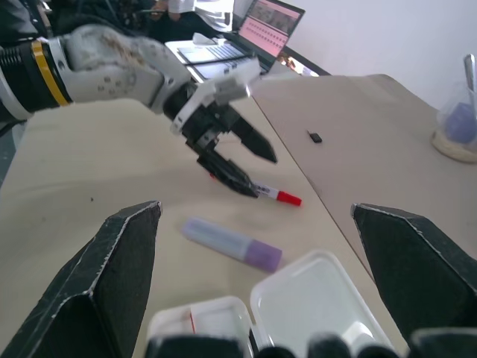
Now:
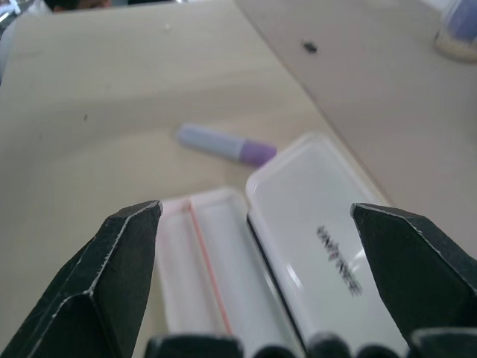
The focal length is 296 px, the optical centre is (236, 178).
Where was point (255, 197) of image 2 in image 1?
[259, 308]
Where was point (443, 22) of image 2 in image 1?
[439, 123]
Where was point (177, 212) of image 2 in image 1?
[177, 320]
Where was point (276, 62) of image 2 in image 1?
[283, 152]
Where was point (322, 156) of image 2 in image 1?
[330, 276]
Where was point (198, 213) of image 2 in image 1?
[198, 322]
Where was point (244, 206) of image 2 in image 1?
[248, 318]
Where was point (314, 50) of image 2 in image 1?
[319, 141]
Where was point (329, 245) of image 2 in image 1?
out of view
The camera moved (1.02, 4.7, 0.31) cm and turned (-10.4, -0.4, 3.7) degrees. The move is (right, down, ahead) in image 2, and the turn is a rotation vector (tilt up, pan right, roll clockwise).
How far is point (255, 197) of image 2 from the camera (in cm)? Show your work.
In image 1: (259, 308)
Lens distortion: small
Without the rotation = (259, 308) rotated by (10.4, 0.4, -3.7) degrees = (266, 246)
Shift in y = 246 - 197 = 49 px
Pixels from centre = 246 - 178 = 68 px
Depth = (focal length * move down - pixels from centre * move ahead) / shift = (296 * 4.7 - 68 * 0.31) / 49 = (1391.2 - 21.08) / 49 = 1370.12 / 49 = 28.0 cm
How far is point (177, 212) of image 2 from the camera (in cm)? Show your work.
In image 1: (177, 320)
Lens distortion: small
Without the rotation = (177, 320) rotated by (10.4, 0.4, -3.7) degrees = (190, 262)
Shift in y = 262 - 212 = 50 px
Pixels from centre = 262 - 178 = 84 px
Depth = (focal length * move down - pixels from centre * move ahead) / shift = (296 * 4.7 - 84 * 0.31) / 50 = (1391.2 - 26.04) / 50 = 1365.16 / 50 = 27.3 cm
